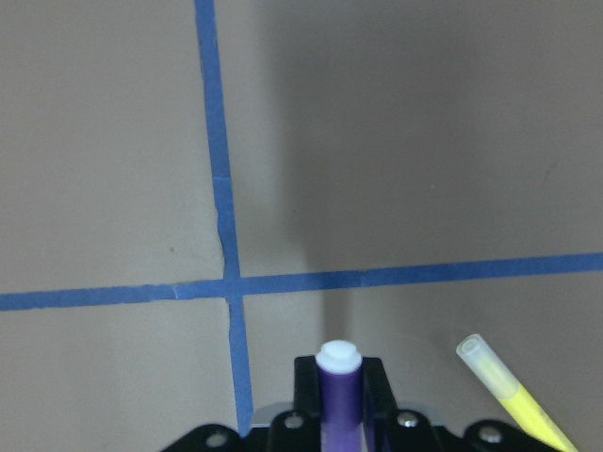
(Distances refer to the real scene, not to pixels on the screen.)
What is the direct line distance between pixel (x=115, y=36) and pixel (x=96, y=174)?
=> 71 mm
How far does the camera sit from pixel (x=586, y=206)?
=> 232 mm
I'd like to know the distance between pixel (x=587, y=295) and pixel (x=382, y=14).
=> 186 mm
Would you say pixel (x=115, y=36) lies more than 170 mm from where the camera is?
=> Yes
I'm checking: pixel (x=413, y=66) further than 300 mm from the camera?
=> No
camera to pixel (x=587, y=295) distance pls
=> 239 mm
How much distance separates the camera from pixel (x=382, y=14)?
=> 217 mm
